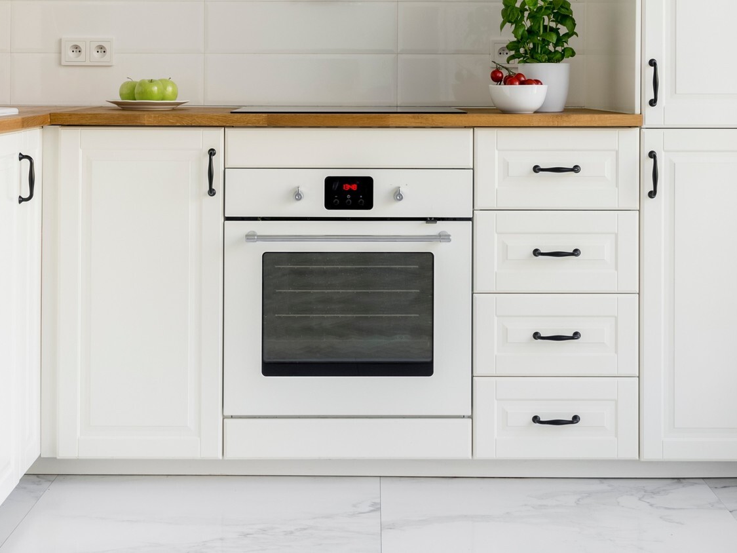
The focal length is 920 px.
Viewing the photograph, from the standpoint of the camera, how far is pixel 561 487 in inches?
88.3

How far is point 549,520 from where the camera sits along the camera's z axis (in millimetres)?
2043

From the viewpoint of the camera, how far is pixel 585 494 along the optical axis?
2.20m

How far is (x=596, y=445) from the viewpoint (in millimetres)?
2199

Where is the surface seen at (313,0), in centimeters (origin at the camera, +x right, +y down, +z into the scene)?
(-16, -80, 268)

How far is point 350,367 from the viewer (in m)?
2.15

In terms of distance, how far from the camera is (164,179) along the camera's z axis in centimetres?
209

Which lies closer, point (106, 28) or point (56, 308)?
point (56, 308)

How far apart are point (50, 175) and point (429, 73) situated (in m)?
1.16

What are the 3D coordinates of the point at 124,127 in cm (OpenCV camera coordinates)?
(-55, -34, 208)

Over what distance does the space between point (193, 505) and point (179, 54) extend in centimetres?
132

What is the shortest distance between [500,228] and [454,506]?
2.12ft

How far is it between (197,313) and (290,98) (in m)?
0.86

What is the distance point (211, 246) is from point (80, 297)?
1.07 ft

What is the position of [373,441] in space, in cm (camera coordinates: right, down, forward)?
(1, 39, 217)

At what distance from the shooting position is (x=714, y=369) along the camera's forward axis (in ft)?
7.17

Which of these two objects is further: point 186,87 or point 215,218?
point 186,87

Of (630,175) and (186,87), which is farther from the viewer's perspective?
(186,87)

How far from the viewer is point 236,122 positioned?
2054 mm

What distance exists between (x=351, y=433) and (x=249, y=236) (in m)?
0.52

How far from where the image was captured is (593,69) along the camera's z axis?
2640 mm
